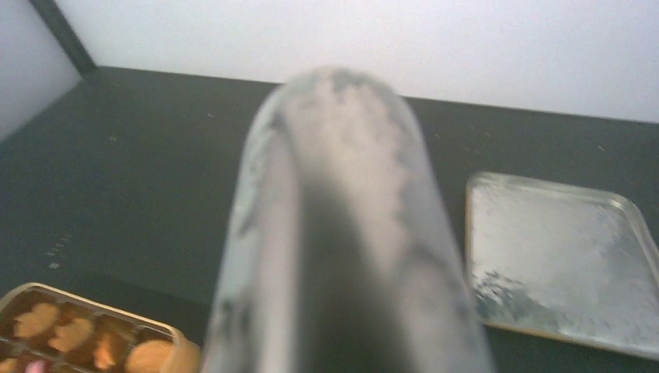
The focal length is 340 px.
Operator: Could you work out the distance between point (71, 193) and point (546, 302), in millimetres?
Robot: Straight line: 591 mm.
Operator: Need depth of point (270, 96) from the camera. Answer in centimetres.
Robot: Roughly 57.4 cm from the viewpoint.
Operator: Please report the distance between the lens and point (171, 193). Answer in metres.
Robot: About 0.447 m from the camera.
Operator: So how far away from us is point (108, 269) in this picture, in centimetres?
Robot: Roughly 37.9 cm.
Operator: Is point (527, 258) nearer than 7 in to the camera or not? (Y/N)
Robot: N.
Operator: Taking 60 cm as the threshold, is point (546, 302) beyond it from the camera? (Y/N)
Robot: N.
